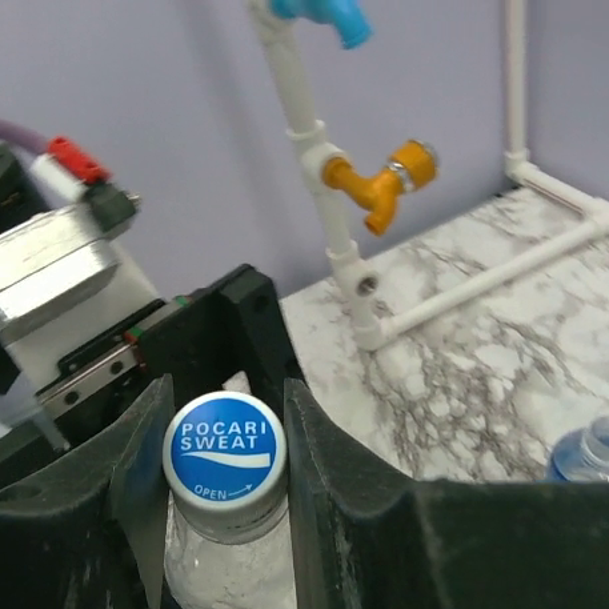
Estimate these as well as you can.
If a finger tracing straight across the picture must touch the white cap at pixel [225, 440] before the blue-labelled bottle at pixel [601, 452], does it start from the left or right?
left
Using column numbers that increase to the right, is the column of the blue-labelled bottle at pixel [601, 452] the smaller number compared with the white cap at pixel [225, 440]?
no
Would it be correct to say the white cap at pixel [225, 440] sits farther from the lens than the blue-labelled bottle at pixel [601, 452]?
no
